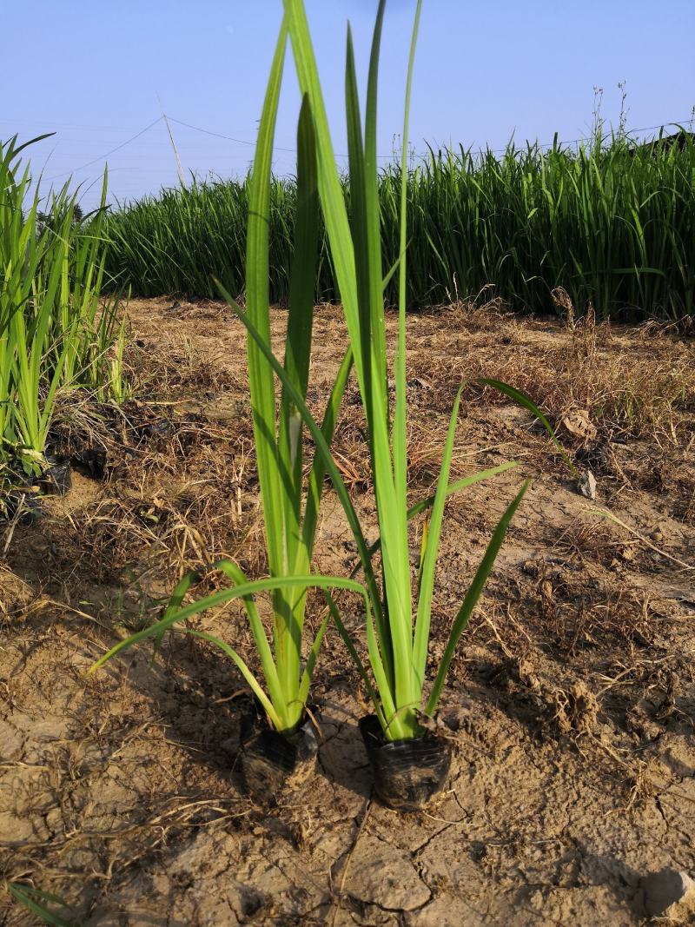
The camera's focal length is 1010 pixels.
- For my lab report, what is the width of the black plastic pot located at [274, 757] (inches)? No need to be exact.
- About 3 in
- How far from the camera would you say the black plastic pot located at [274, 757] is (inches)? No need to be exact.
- About 43 in
